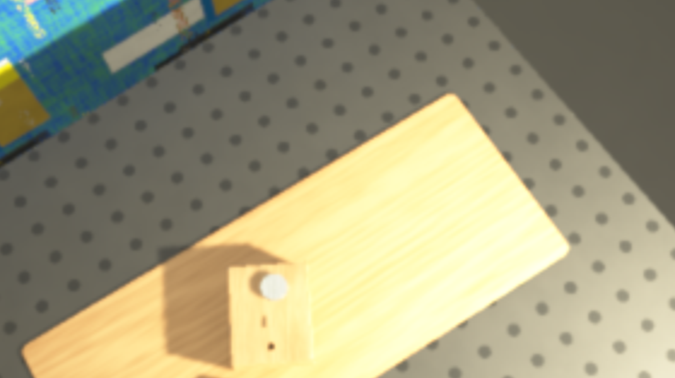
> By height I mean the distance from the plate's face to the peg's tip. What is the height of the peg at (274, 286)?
0.7 cm
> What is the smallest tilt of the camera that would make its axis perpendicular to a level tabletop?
20 deg
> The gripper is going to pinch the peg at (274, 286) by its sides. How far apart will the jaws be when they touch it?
3.0 cm
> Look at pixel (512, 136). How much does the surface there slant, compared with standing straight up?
90 deg
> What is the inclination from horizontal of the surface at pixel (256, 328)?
2 deg
